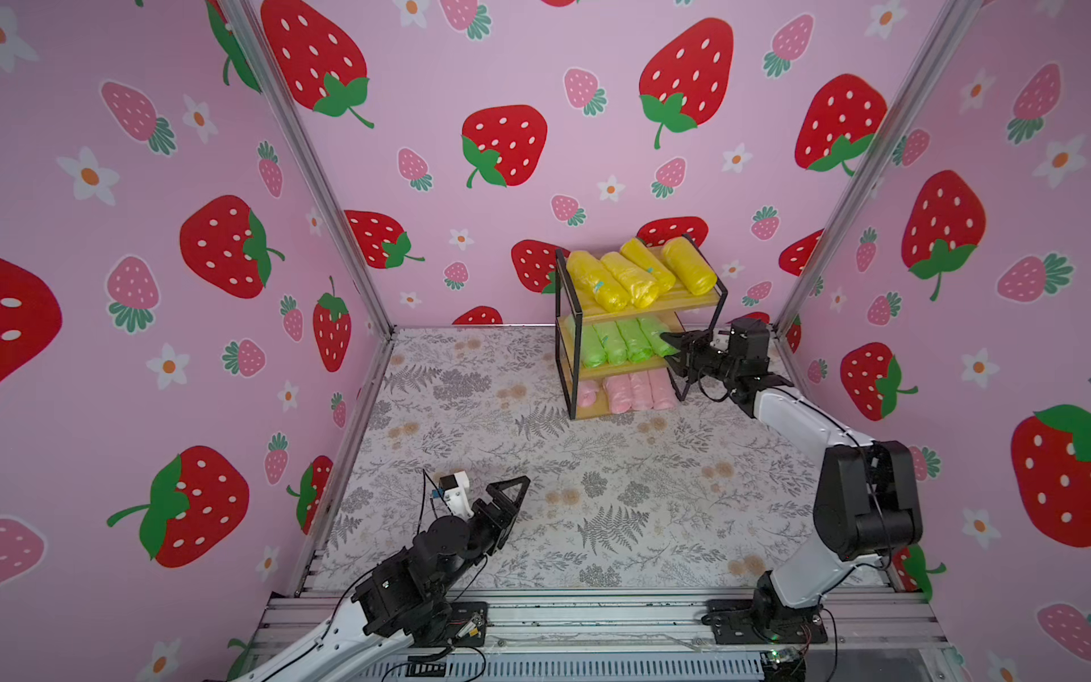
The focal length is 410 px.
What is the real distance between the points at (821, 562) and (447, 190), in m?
0.984
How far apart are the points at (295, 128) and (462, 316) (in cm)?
58.0
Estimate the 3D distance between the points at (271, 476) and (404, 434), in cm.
28.4
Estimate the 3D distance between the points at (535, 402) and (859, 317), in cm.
77.4
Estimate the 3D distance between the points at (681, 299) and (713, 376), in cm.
16.1
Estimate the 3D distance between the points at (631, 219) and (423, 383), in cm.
68.0
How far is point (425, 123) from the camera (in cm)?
84.1
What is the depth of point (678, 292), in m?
0.816
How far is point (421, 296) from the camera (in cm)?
119.4
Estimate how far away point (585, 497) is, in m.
0.910
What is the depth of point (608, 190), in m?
0.959
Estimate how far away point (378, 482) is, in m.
0.930
